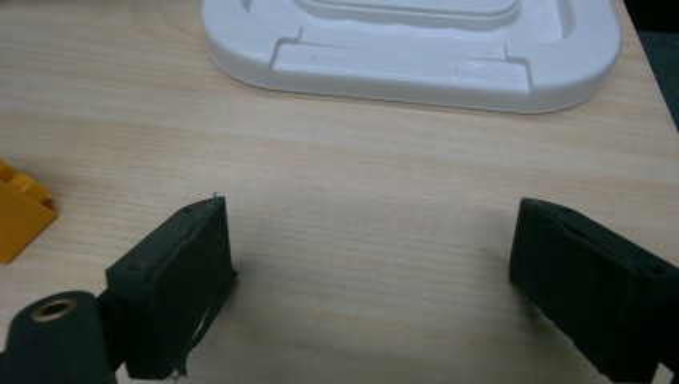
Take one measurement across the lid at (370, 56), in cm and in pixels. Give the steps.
Physical size ≈ 15.2 cm
Edges: (210, 56), (617, 56)
Size in the image = 617 - 210 = 407 px
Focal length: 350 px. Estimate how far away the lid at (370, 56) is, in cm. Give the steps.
Depth = focal length × physical size / size in the image = 350 × 15.2 / 407 = 13.1 cm
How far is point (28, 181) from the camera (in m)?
0.100
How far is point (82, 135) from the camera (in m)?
0.125
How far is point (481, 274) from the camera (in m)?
0.100
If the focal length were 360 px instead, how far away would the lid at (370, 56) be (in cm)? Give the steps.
Depth = focal length × physical size / size in the image = 360 × 15.2 / 407 = 13.4 cm
